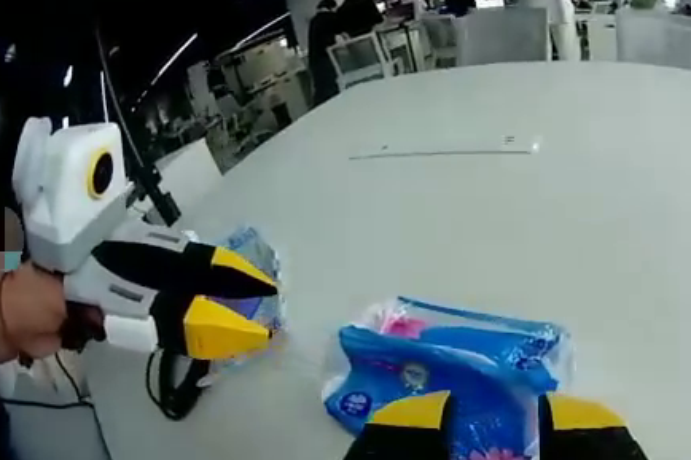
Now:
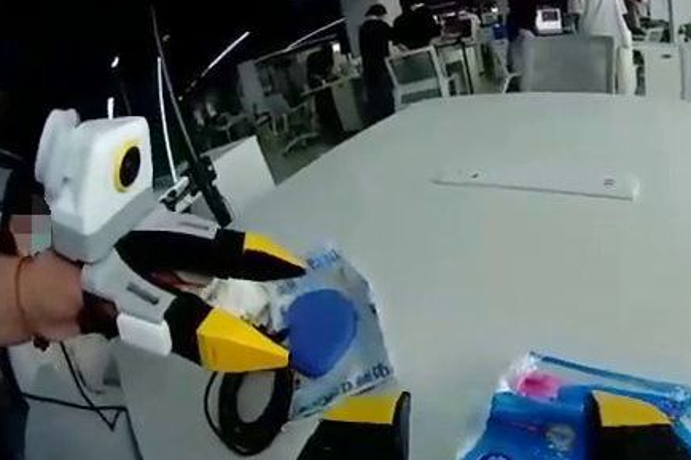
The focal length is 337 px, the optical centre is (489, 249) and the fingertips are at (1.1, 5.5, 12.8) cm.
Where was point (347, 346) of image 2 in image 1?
[256, 307]
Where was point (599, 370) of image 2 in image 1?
[468, 312]
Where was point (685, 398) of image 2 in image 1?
[553, 337]
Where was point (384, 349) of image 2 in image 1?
[279, 305]
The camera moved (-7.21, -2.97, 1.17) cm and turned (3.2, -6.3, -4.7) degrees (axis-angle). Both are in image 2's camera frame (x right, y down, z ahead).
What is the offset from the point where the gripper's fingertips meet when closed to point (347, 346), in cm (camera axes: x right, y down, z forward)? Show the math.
In image 1: (256, 307)
Lens distortion: too large to triangulate
Depth: about 26.7 cm
Right of the camera: about -12.4 cm
Down from the camera: about 8.5 cm
Offset = (right, down, depth) - fingertips = (-12.4, 8.5, 26.7) - (1.1, 5.5, 12.8) = (-13.5, 3.0, 13.9) cm
Is that point where the fingertips would close? no
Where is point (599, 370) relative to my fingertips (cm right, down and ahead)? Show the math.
In image 1: (468, 312)
Lens distortion: too large to triangulate
Depth: about 22.2 cm
Right of the camera: about 7.9 cm
Down from the camera: about 8.7 cm
Offset = (right, down, depth) - fingertips = (7.9, 8.7, 22.2) - (1.1, 5.5, 12.8) = (6.8, 3.2, 9.4) cm
Is that point where the fingertips would close? no
